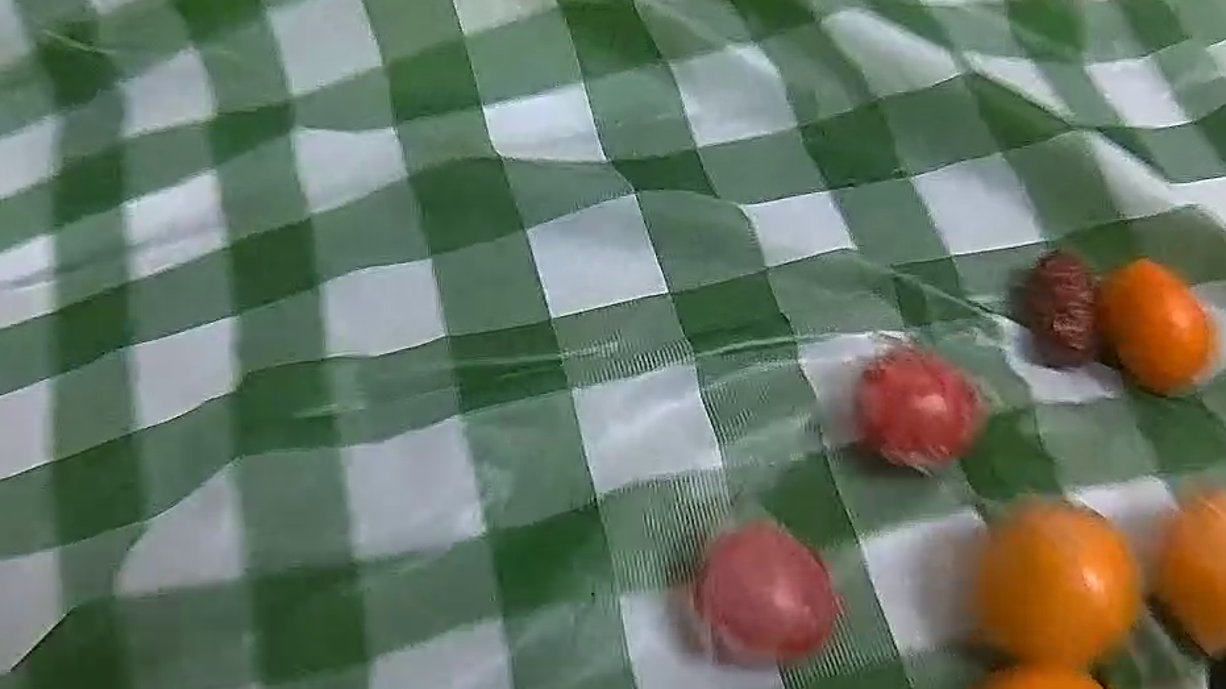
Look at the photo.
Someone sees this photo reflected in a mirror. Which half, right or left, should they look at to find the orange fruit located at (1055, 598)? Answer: Left.
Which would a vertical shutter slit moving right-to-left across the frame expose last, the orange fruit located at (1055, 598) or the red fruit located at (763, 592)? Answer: The red fruit.
